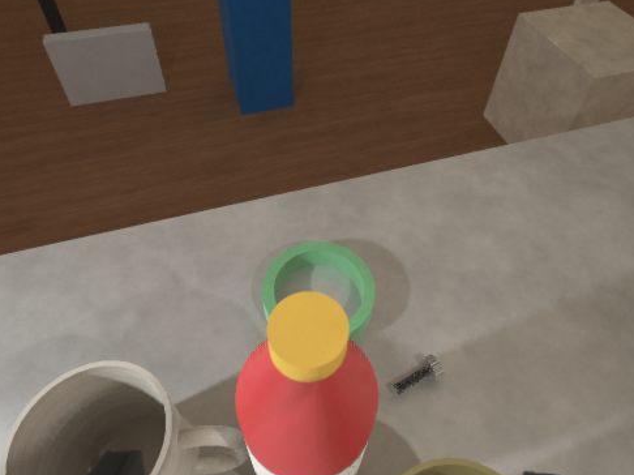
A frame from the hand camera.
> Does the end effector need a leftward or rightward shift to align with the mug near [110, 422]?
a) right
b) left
b
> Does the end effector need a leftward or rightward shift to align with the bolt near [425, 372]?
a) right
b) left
a
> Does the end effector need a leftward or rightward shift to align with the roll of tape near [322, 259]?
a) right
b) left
b
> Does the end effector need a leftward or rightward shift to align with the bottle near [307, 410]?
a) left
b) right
a
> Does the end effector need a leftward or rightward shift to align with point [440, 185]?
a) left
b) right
b
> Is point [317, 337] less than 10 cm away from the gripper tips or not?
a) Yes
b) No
a
